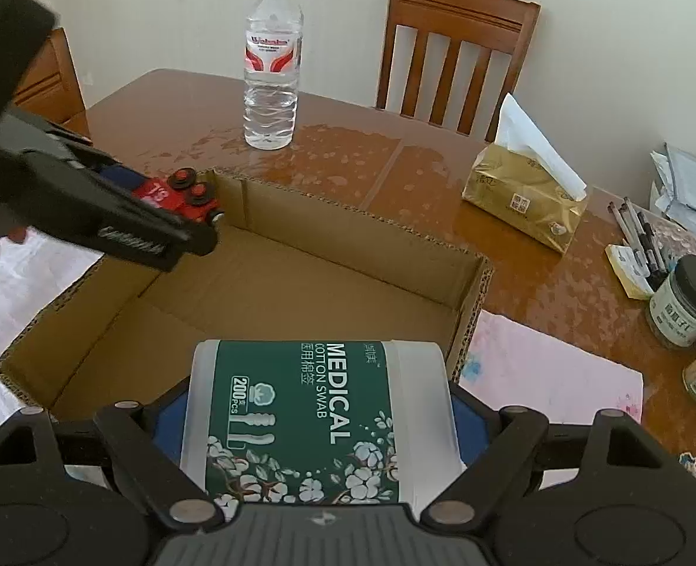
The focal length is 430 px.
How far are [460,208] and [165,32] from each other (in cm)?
139.1

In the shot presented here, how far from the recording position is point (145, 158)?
479 mm

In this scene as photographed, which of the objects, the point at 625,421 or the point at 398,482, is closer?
the point at 625,421

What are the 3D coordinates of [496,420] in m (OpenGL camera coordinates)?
(0.038, -0.034, -0.103)

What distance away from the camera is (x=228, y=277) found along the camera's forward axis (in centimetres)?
35.5

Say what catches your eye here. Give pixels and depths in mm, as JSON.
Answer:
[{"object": "cotton swab container", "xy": [315, 415], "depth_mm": 110}]

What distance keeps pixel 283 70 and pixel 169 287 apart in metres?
0.262

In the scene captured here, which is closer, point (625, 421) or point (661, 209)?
point (625, 421)

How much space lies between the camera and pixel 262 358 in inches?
4.72

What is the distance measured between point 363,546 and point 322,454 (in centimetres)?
5.4

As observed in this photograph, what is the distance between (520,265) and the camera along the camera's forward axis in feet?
1.384

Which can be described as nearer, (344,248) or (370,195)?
(344,248)

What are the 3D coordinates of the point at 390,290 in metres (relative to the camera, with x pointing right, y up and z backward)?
(0.035, -0.006, -0.365)

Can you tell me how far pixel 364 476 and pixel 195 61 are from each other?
159.2 centimetres

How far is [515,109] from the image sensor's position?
395 mm

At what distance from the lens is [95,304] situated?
0.921 ft

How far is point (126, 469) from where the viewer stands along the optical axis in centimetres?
6.3

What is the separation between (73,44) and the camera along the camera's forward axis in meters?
1.434
